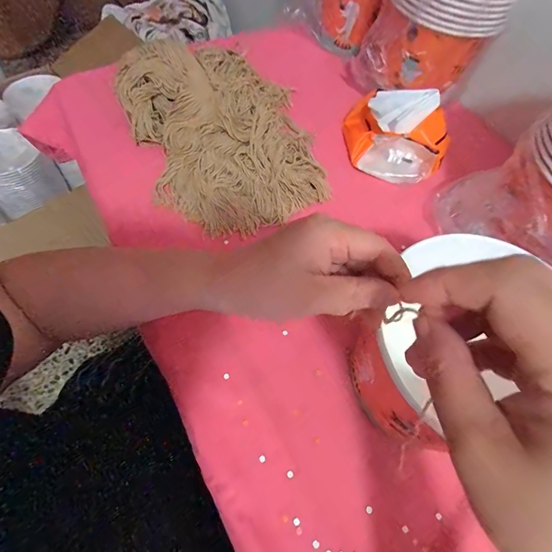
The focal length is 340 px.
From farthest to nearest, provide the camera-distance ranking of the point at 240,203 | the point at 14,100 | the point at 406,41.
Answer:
the point at 14,100 > the point at 406,41 > the point at 240,203

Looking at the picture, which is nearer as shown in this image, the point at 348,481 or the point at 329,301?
the point at 329,301

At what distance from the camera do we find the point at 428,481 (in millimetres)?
316

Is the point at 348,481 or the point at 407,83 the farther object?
the point at 407,83

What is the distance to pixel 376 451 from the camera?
0.321m

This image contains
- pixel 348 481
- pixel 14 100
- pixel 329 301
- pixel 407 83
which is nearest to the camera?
pixel 329 301

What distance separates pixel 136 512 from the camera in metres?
0.315

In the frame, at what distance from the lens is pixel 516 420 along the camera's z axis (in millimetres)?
113

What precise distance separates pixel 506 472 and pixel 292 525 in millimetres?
239

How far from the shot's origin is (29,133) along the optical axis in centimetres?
52.2

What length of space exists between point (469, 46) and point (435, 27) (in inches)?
2.13

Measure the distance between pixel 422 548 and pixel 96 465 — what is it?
0.289 metres

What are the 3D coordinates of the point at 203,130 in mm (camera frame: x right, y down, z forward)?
(-91, -183, 422)

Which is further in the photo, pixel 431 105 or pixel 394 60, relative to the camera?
pixel 394 60

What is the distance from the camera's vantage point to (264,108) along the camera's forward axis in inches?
15.90

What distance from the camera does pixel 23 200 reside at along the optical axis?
88.4cm

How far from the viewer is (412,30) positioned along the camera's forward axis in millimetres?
435

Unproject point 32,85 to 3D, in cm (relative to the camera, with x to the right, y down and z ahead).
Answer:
(-62.1, -48.6, 84.7)

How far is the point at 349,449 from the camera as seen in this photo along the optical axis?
1.052 feet

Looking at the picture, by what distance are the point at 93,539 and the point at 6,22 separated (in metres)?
1.905

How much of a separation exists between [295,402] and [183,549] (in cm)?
15.7

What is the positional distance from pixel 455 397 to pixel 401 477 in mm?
233

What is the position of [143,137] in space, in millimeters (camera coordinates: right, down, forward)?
(-177, -185, 447)
